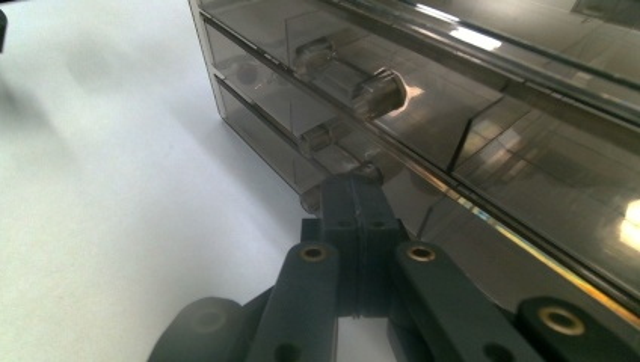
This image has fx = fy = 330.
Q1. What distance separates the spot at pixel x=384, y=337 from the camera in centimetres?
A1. Approximately 12.5 cm.

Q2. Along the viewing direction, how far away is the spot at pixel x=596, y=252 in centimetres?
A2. Approximately 6.5 cm.

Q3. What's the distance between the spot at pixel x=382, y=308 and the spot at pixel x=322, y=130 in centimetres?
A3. Approximately 5.7 cm.

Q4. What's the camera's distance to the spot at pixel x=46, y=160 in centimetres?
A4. Approximately 19.2 cm.

